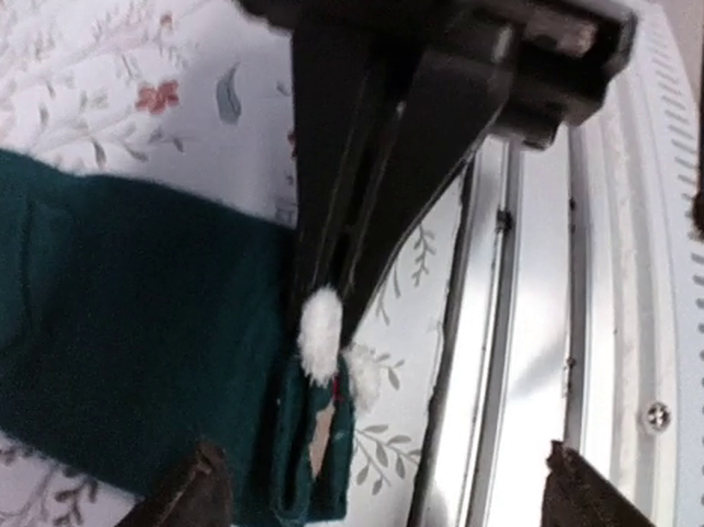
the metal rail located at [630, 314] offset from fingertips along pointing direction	0.076 m
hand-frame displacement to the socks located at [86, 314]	Left 0.081 m, up 0.010 m, forward 0.037 m
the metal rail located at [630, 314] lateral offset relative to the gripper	Right 0.089 m
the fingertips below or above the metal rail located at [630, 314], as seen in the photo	Below
